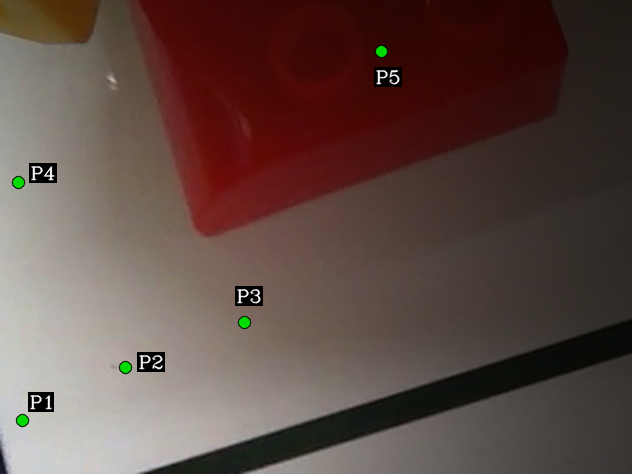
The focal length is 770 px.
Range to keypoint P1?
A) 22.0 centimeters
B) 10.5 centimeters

B)

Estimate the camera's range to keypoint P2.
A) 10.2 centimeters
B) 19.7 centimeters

A)

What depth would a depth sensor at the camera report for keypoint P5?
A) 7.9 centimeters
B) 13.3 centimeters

A)

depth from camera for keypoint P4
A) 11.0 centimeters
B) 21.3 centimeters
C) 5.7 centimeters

A)

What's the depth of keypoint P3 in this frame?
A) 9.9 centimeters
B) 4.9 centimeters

A)

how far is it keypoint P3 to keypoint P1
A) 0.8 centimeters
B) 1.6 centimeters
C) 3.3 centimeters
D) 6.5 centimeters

C)

